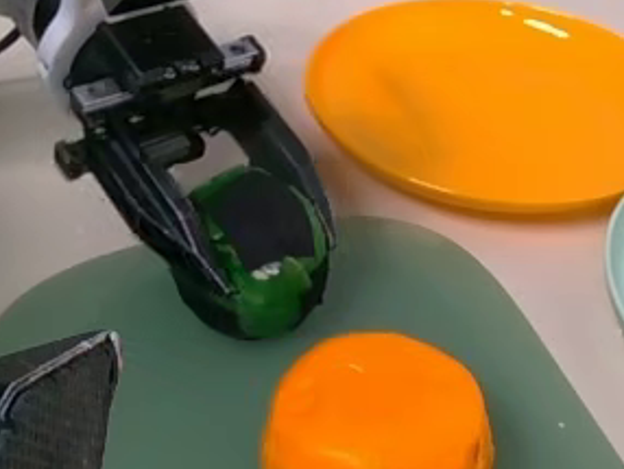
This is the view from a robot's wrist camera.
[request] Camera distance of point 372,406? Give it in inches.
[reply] around 9.2 in
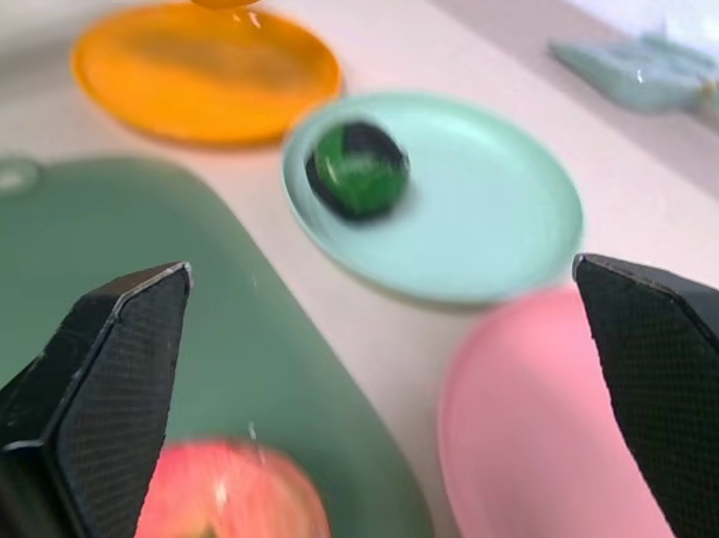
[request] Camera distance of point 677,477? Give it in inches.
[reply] around 3.0 in
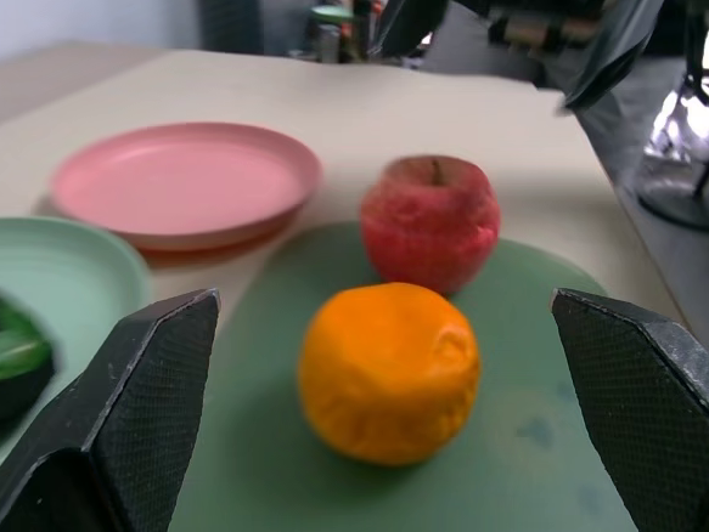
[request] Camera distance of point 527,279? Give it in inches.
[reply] around 11.4 in
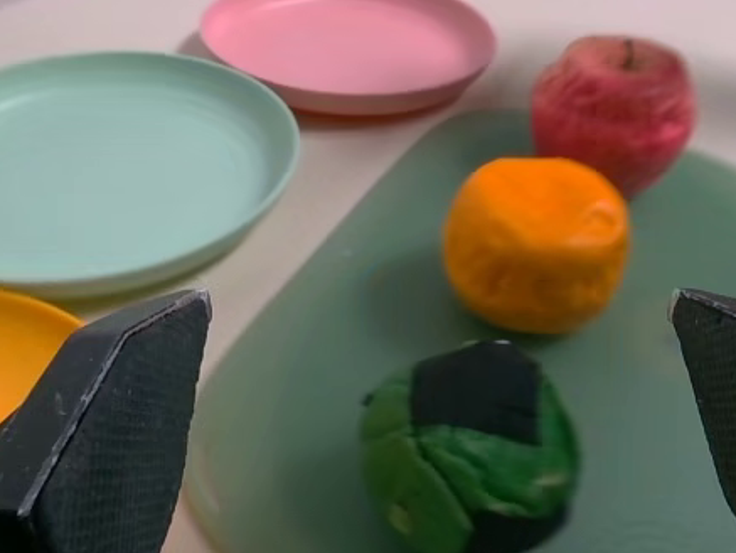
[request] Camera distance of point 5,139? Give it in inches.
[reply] around 13.3 in
